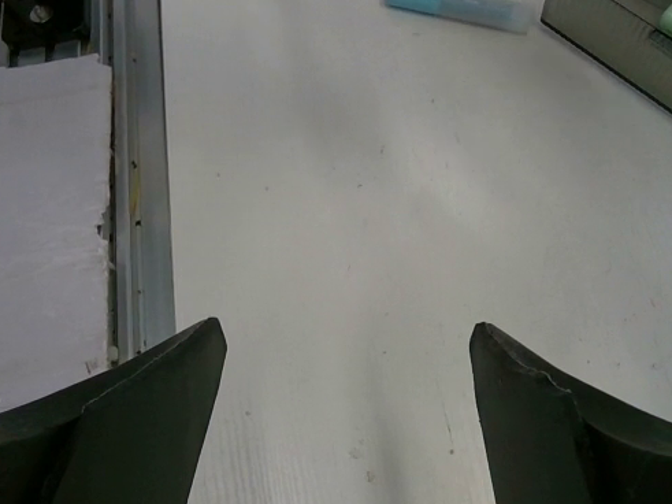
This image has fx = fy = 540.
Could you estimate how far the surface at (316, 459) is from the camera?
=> About 30.3 cm.
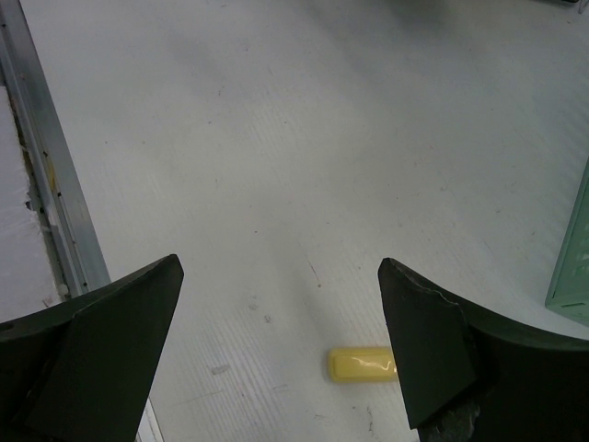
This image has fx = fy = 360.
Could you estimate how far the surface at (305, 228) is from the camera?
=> About 30.1 cm.
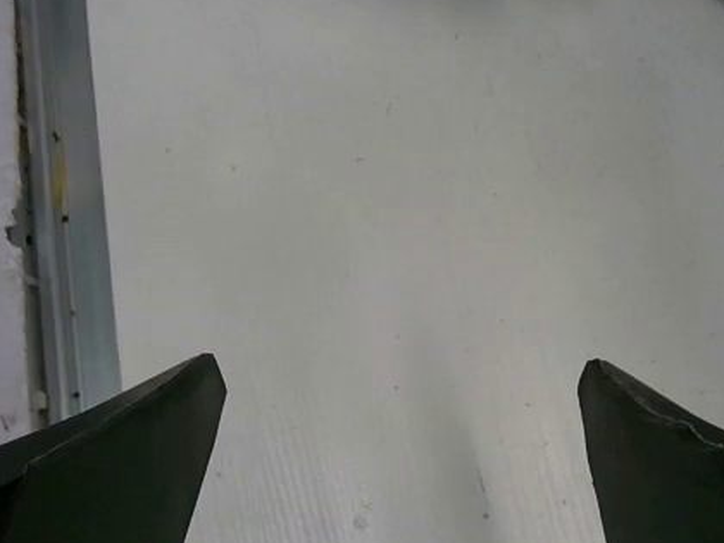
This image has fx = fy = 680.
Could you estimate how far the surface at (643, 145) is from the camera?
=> About 33.3 cm.
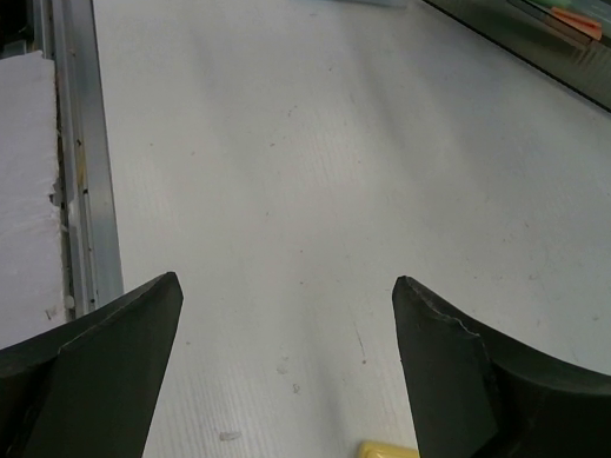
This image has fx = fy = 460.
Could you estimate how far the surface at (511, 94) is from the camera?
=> About 38.1 cm.
